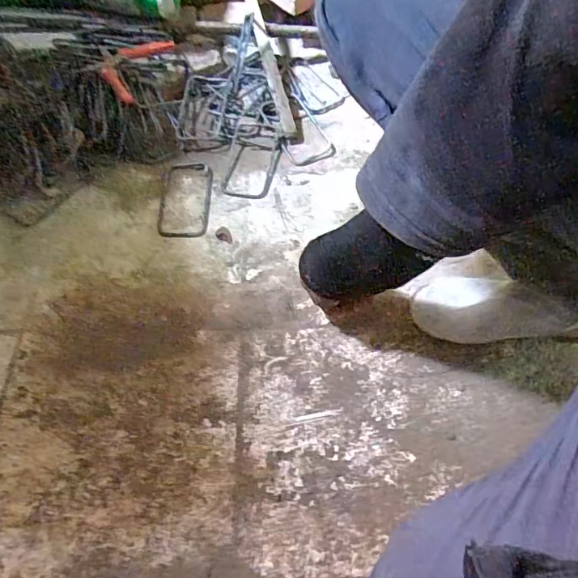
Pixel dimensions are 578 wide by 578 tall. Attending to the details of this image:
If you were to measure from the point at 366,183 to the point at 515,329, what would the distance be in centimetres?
32.8

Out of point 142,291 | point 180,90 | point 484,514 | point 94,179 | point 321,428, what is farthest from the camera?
point 180,90

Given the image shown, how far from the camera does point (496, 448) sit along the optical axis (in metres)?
0.581

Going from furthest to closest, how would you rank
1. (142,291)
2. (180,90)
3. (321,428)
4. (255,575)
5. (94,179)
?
1. (180,90)
2. (94,179)
3. (142,291)
4. (321,428)
5. (255,575)

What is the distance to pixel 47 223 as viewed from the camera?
29.11 inches

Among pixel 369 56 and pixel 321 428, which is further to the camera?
pixel 321 428

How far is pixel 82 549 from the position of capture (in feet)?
1.715

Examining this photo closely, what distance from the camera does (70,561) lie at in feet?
1.695

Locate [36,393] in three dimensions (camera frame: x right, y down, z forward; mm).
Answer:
(-319, 131, 612)

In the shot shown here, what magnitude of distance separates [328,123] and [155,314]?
1.488ft

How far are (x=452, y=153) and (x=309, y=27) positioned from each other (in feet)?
2.161

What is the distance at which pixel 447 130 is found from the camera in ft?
1.039

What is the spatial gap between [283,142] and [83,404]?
1.693 ft

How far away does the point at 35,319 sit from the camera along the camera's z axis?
26.02 inches

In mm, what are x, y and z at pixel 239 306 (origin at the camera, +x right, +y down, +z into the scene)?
(-69, 24, 674)

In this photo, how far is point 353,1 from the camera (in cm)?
35.2

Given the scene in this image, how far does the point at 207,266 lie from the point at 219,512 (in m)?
0.331

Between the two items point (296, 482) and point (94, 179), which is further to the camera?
point (94, 179)

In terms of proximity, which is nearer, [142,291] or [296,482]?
[296,482]

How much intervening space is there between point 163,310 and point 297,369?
0.204 meters

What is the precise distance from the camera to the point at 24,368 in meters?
0.625

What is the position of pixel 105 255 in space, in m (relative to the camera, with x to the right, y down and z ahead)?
(-0.272, -0.050, 0.717)

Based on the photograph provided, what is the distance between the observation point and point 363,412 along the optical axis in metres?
0.604
